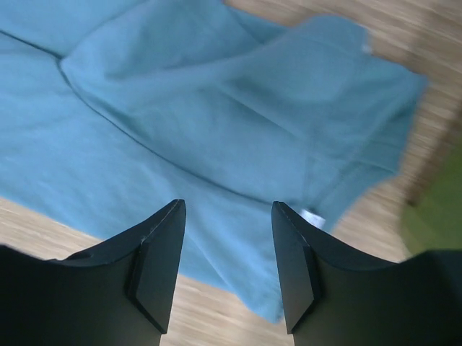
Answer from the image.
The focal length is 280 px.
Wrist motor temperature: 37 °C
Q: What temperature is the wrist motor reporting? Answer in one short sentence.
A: The wrist motor is reporting 37 °C.
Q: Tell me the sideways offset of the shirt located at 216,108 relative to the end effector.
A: 1.1 centimetres left, approximately.
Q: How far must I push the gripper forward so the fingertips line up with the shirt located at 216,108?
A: Estimated 11.3 centimetres.
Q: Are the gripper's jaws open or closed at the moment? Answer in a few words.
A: They are open
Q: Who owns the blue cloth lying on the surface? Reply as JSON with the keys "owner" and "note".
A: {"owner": null, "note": "The photo can't show who owns the blue cloth."}
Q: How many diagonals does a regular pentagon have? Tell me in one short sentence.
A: A regular pentagon has five diagonals.
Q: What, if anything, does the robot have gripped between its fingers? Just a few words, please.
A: Nothing is gripped
